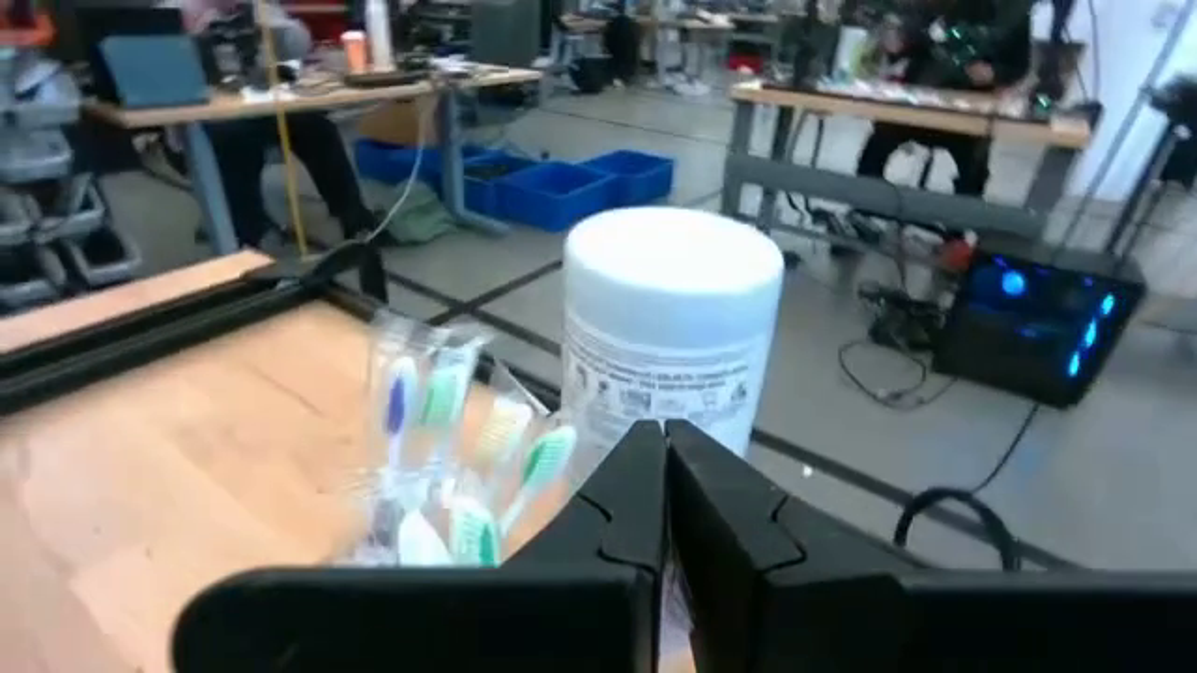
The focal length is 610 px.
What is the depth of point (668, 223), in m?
0.32
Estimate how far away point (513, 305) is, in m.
2.46
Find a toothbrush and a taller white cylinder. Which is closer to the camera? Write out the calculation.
Toothbrush: pixel (550, 451), depth ≈ 23.6 cm
Taller white cylinder: pixel (670, 268), depth ≈ 26.6 cm
Compare the depths: 23.6 < 26.6
Closer to the camera: toothbrush
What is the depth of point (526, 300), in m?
2.50
